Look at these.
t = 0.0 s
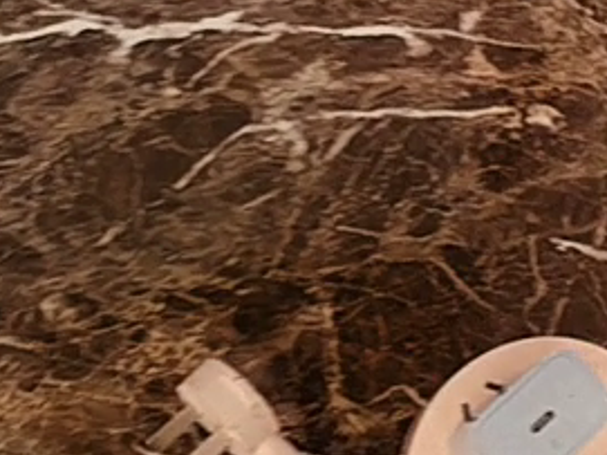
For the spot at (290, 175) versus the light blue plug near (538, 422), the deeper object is the spot at (290, 175).
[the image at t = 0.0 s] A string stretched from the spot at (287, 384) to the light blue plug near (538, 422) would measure 4 inches.
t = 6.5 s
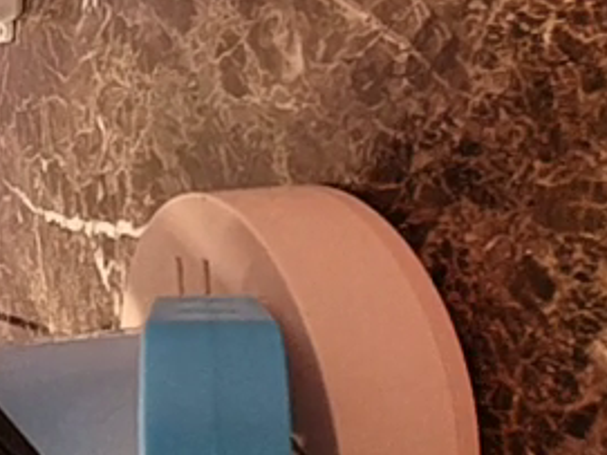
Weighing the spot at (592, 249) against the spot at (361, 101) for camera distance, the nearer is the spot at (592, 249).
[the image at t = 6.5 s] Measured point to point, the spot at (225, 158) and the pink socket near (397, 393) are 4 inches apart.
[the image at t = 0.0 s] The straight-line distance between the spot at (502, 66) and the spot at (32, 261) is 9 inches.
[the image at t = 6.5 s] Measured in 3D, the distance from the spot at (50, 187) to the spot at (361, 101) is 10 inches.
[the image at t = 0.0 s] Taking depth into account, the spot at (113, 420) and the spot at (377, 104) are 7 inches apart.
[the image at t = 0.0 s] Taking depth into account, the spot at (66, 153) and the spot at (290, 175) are 4 inches apart.
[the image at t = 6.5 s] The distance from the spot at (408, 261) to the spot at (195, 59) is 4 inches.
